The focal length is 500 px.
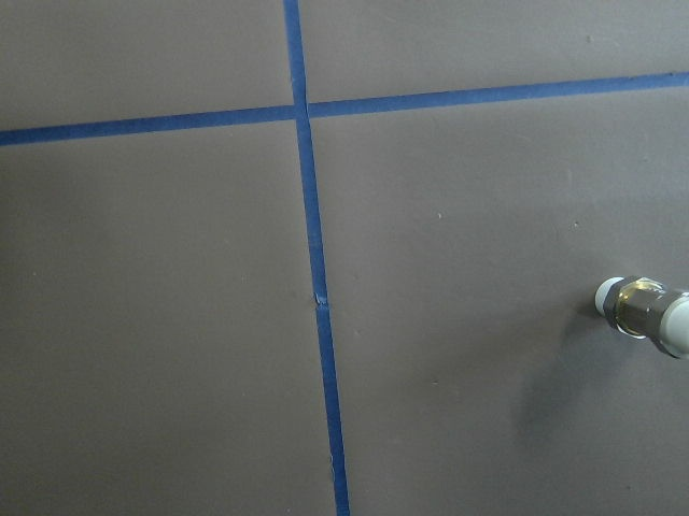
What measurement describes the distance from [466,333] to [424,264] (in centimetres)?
6.0

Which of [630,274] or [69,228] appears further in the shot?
[630,274]

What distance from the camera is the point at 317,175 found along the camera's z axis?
1.139 ft

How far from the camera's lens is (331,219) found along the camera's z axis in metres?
0.351

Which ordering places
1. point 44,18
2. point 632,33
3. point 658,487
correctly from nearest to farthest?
1. point 44,18
2. point 632,33
3. point 658,487

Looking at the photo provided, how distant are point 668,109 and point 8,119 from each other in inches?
17.96

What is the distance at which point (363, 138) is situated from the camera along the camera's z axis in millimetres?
346

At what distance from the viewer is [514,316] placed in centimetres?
36.6

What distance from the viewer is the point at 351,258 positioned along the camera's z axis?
0.355 m

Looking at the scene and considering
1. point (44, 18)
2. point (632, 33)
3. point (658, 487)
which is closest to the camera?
point (44, 18)

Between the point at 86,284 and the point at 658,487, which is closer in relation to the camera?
the point at 86,284

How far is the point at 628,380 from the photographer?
0.377 meters

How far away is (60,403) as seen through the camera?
353 mm

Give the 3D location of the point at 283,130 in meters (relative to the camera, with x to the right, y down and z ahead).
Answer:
(-0.042, -0.089, 0.343)

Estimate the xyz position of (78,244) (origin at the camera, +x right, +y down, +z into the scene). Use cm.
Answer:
(-18.3, -1.1, 34.2)

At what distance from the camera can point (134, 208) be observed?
0.342 m

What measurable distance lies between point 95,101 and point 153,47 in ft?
0.173

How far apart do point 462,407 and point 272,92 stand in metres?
0.263

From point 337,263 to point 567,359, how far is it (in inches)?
7.33

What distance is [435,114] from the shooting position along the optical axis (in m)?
0.348

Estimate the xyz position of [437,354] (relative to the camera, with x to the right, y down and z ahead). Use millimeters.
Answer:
(68, 68, 366)

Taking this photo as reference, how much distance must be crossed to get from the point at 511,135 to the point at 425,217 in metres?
0.083
